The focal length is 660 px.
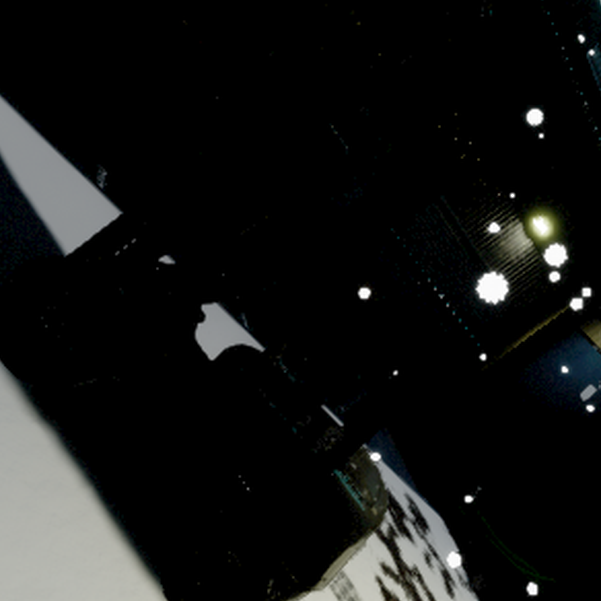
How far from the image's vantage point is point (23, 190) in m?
5.83

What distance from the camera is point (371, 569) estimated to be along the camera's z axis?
692cm

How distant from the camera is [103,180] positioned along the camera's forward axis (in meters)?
7.87

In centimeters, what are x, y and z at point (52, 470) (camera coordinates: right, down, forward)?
(-128, 90, 375)

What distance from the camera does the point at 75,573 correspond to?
11.1 feet

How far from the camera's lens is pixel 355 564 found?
21.6ft

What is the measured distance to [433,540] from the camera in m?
10.1

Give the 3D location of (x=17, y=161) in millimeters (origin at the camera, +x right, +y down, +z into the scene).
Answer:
(-2408, -1223, 6109)

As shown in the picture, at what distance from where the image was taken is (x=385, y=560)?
7.48 metres

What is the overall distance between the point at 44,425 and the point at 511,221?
14.3 m

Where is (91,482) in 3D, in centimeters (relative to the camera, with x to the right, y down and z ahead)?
(-114, 103, 395)

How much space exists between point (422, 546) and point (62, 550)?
696cm

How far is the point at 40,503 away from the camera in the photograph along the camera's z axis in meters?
3.52

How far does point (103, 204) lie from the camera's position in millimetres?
7306
